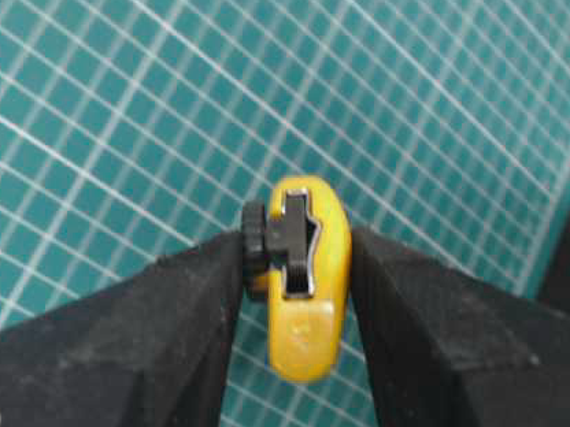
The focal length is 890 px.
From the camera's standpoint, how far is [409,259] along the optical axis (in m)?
0.130

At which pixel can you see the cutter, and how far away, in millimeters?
(307, 294), 147 millimeters

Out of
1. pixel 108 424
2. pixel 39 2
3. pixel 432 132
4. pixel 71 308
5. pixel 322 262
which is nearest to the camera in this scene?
pixel 108 424

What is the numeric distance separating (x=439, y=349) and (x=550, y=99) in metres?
0.258

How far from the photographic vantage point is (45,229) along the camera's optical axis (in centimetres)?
22.7

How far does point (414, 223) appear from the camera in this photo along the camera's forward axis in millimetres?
301

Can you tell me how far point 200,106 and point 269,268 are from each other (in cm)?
10.6

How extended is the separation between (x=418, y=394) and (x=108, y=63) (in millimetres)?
151

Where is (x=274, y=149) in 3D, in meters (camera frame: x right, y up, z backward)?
(-0.003, 0.019, -0.267)

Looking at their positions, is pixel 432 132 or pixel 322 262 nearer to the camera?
pixel 322 262

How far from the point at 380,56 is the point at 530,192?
8.9 centimetres

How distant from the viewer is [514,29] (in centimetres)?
32.0

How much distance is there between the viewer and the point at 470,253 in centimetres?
31.7

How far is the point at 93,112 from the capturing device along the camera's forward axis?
0.765ft

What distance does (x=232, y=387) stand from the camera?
0.861 ft

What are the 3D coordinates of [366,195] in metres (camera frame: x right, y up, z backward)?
(0.026, 0.006, -0.288)

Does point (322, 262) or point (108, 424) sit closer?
point (108, 424)

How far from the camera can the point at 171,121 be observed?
0.246 m
